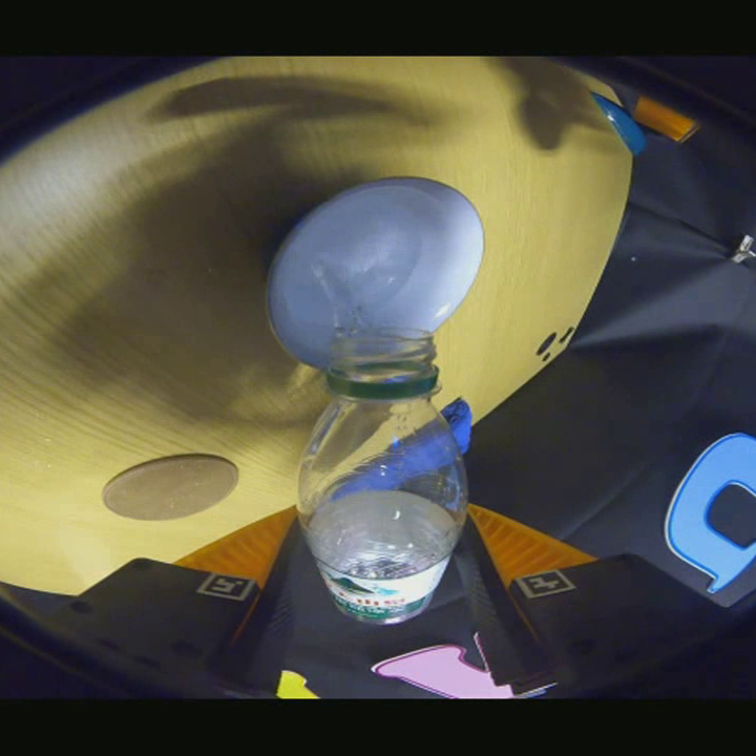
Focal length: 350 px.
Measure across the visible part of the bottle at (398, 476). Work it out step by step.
Actual size ≈ 5.7 cm
Edges: (300, 476), (465, 476)
Size in pixels = 465 - 300 = 165 px
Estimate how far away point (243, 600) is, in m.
0.07
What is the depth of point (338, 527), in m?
0.11
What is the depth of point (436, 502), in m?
0.11
